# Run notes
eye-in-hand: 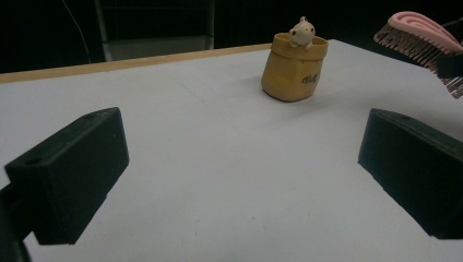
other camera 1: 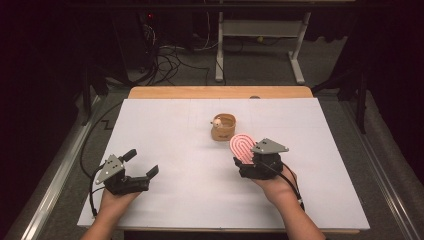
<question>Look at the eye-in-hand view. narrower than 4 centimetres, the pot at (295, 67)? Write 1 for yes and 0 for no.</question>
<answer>0</answer>
